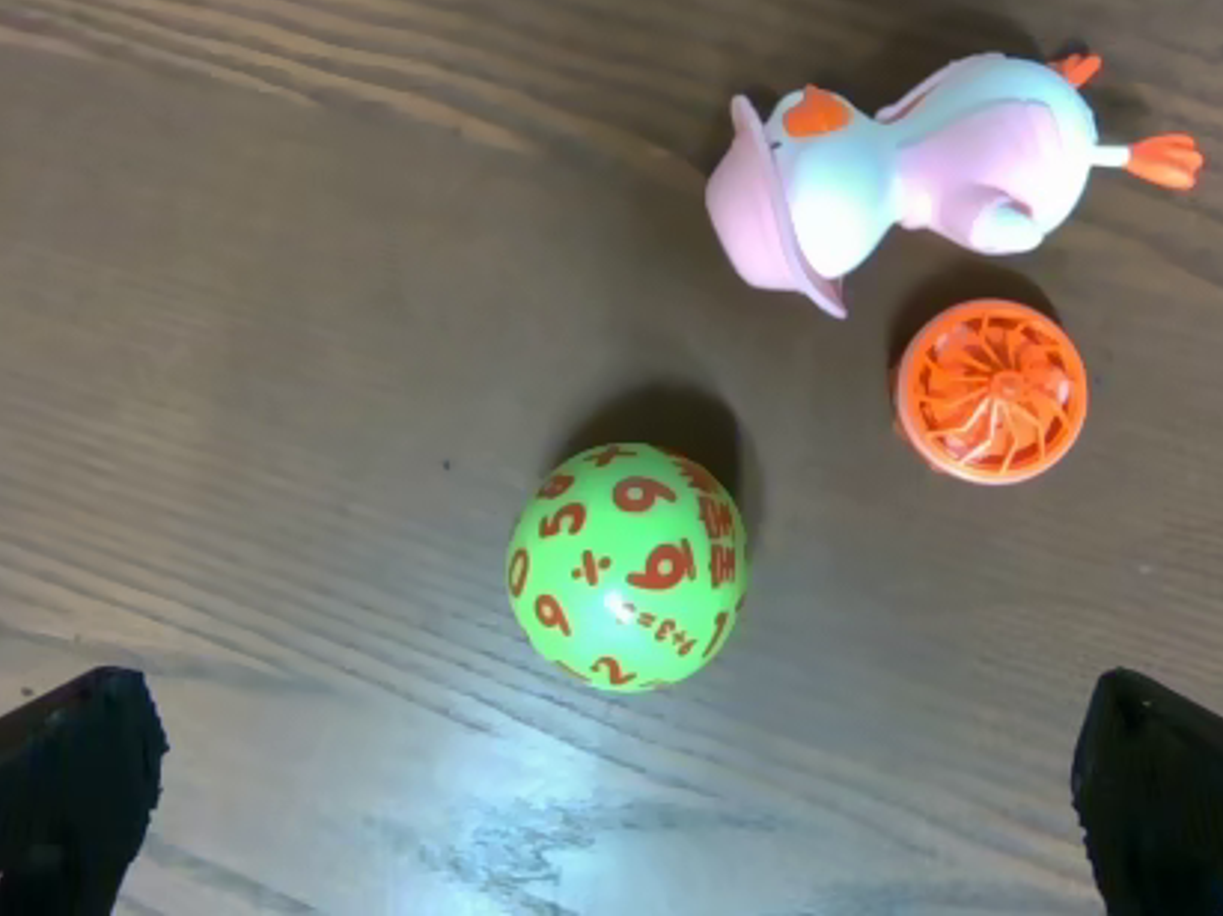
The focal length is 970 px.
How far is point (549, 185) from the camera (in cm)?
31.2
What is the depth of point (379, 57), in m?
0.320
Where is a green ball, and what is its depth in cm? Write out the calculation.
Pixel: (629, 563)
Edge pixels: (566, 670), (693, 466)
Size in pixels = √((693 - 566)² + (670 - 466)²) = 240 px
Actual size ≈ 6.1 cm
Depth = focal length × actual size / size in pixels = 970 × 6.1 / 240 = 24.7 cm
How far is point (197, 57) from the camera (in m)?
0.325
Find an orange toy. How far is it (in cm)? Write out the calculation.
Pixel: (992, 376)
Edge pixels: (897, 392), (1087, 392)
Size in pixels = 1087 - 897 = 190 px
Actual size ≈ 5.2 cm
Depth = focal length × actual size / size in pixels = 970 × 5.2 / 190 = 26.5 cm
